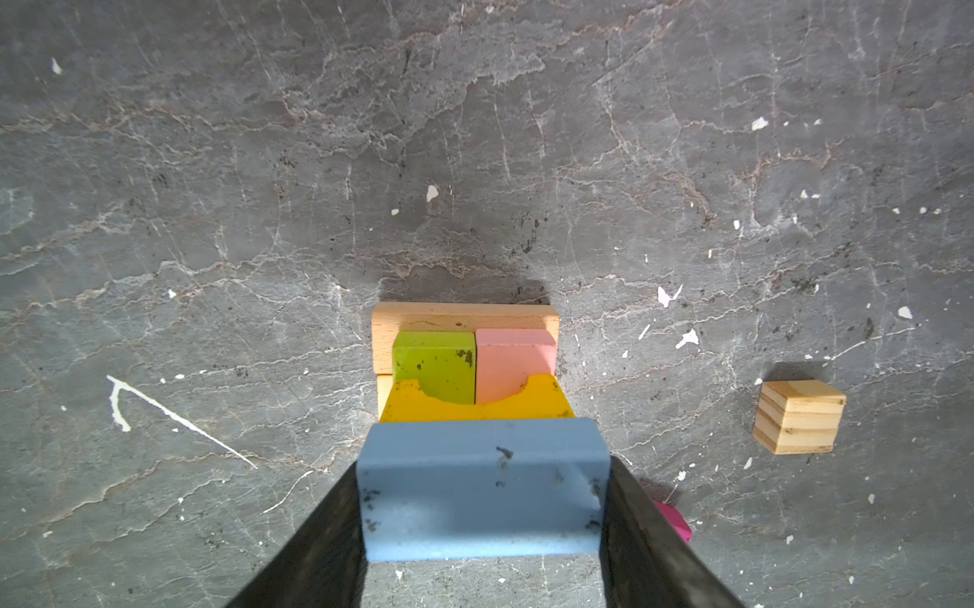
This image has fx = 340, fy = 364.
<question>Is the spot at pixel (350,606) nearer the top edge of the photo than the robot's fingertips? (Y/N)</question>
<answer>N</answer>
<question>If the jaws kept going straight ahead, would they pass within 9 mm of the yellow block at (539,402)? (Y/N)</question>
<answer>N</answer>
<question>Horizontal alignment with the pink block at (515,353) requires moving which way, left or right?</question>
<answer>right</answer>
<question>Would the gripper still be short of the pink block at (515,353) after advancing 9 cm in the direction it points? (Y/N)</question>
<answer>N</answer>
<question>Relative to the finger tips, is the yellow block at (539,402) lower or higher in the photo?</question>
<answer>higher</answer>
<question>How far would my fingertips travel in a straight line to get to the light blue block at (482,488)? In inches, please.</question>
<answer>0.5 in</answer>
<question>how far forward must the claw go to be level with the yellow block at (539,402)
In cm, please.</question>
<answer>2.1 cm</answer>
